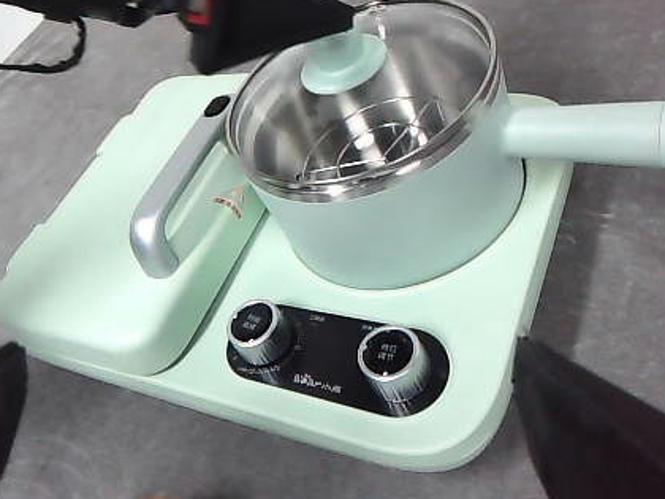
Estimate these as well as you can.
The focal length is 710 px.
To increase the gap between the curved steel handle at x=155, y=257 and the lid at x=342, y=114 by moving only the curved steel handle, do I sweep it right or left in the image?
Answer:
Left.
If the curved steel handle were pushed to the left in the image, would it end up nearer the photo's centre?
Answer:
No.
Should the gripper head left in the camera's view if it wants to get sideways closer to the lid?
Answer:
No.
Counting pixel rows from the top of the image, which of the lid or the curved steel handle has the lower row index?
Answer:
The lid.
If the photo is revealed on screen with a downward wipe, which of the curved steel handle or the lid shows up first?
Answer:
The lid.
